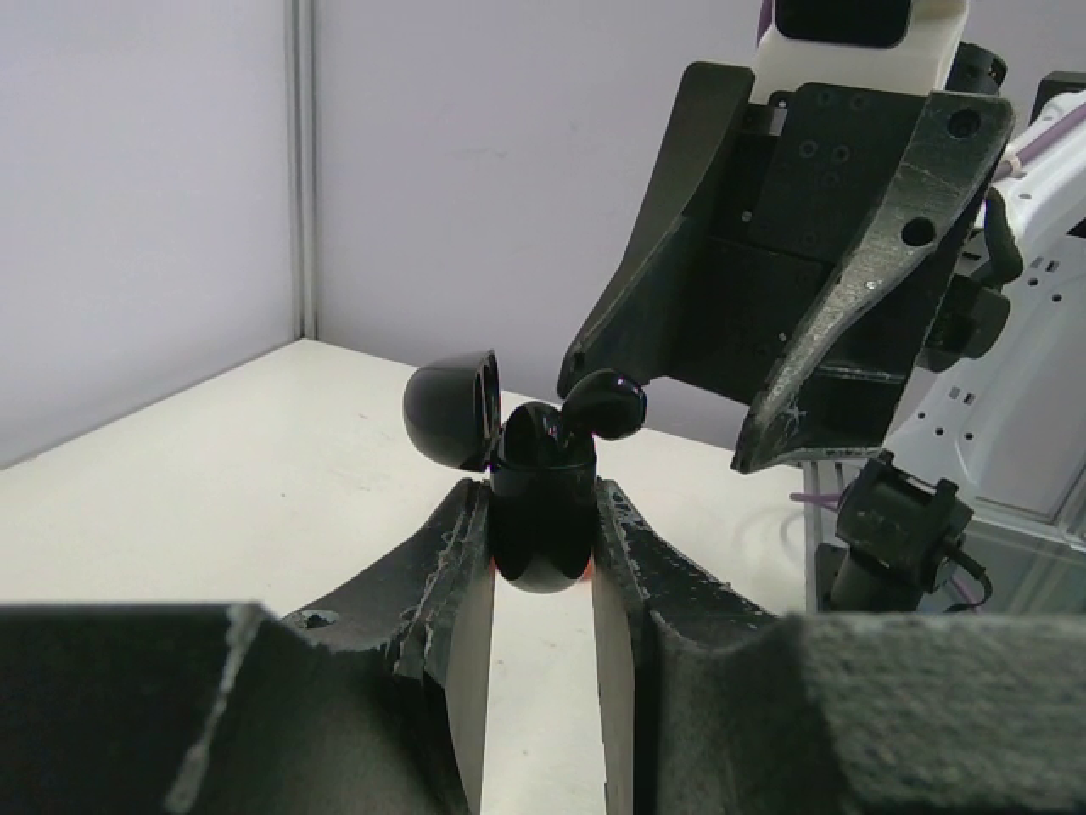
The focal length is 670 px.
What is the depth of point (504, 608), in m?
0.518
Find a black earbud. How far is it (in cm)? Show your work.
Position in the image: (604, 404)
Endpoints: (568, 395), (644, 412)
Apparent span = √((644 − 568)² + (412 − 395)²) = 78 px
Real span ≈ 1.7 cm
Depth = focal length × real span / apparent span = 670 × 1.7 / 78 = 14.6 cm
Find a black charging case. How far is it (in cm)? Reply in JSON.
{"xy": [543, 510], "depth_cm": 12.4}
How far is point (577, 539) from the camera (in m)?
0.128
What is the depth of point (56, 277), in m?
0.622
